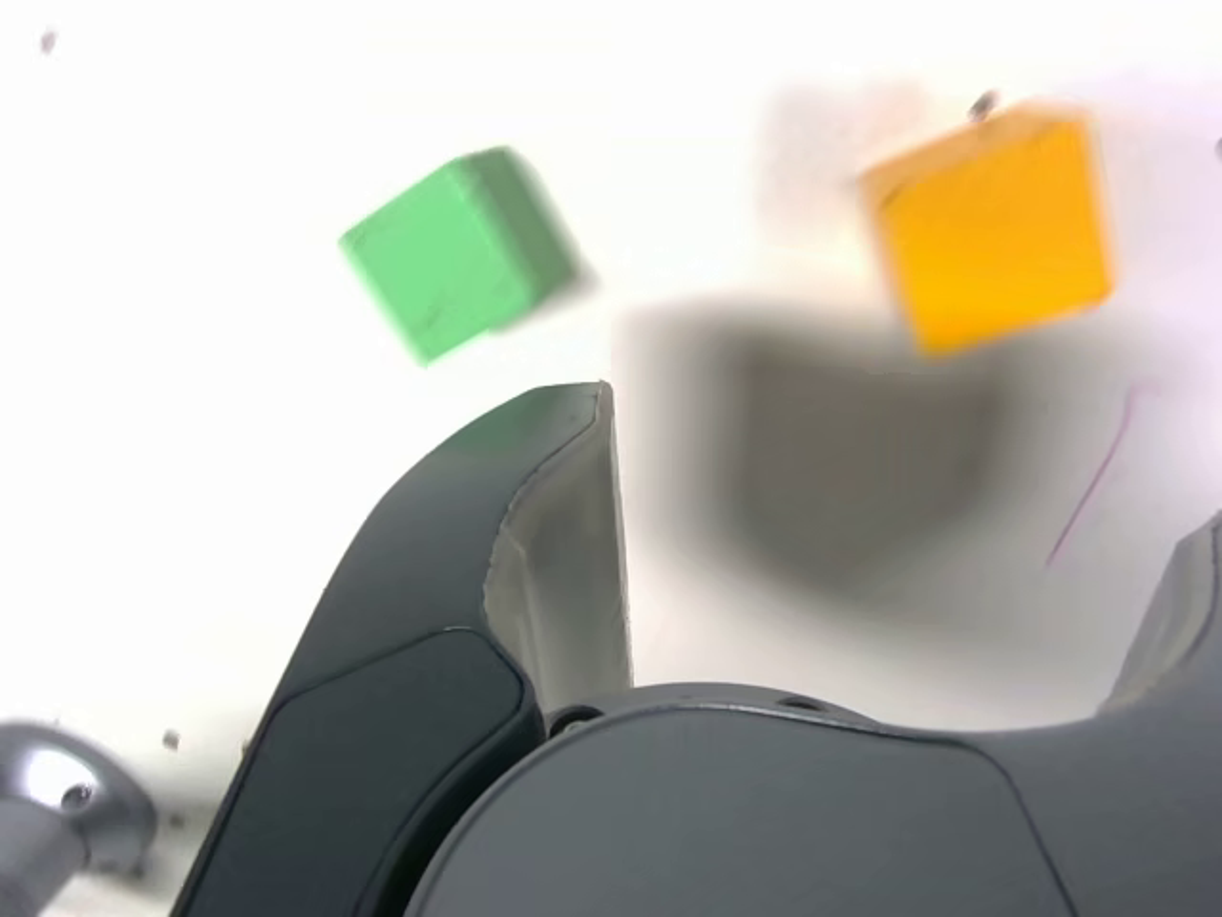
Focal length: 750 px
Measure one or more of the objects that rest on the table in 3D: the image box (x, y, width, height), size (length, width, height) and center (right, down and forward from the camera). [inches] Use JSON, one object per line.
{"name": "orange cube", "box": [861, 105, 252, 250], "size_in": [1.7, 1.7, 1.6], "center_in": [3.4, -2.2, 7.0]}
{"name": "green cube", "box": [340, 147, 239, 216], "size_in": [1.6, 1.5, 1.6], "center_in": [-1.5, -2.2, 8.0]}

